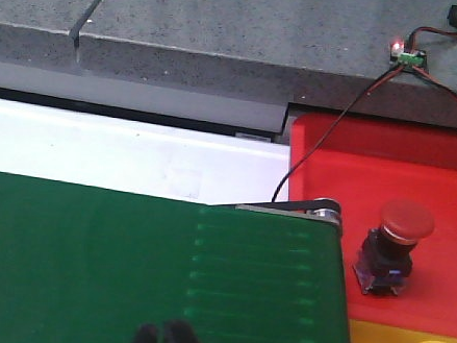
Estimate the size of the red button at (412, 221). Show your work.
Physical size: about 3.5 cm
Edge pixels: (382, 221), (433, 221)
Size in the image = 433 - 382 = 51 px
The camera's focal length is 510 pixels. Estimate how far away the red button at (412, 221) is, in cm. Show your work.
Distance = focal length * physical size / size in the image = 510 * 3.5 / 51 = 35.0 cm
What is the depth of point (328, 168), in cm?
52.8
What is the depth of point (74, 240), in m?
0.355
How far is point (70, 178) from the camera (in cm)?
51.1
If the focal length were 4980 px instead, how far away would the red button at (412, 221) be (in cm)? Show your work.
Distance = focal length * physical size / size in the image = 4980 * 3.5 / 51 = 341.8 cm
